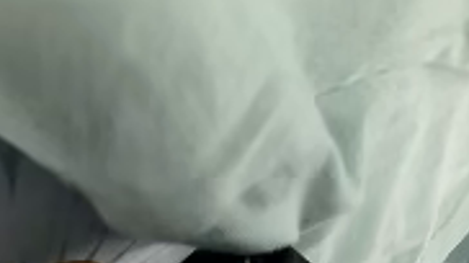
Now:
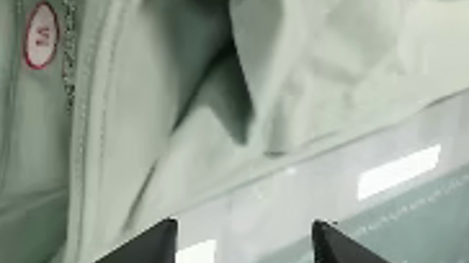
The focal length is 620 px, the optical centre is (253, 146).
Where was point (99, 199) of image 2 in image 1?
out of view
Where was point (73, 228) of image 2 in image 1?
out of view
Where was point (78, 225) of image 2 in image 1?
out of view
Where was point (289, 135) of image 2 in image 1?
out of view
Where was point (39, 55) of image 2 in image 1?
out of view
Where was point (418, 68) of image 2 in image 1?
out of view
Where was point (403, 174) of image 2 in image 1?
out of view
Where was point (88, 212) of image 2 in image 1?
out of view
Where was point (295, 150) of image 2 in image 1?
out of view
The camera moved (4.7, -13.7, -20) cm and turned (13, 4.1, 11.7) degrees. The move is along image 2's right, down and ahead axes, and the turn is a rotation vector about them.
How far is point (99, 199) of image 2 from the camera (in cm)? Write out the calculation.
Same point in image 1: out of view, so can't triangulate
Estimated depth ≈ 27.0 cm
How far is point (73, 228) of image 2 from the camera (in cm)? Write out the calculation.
Same point in image 1: out of view, so can't triangulate
Estimated depth ≈ 26.2 cm
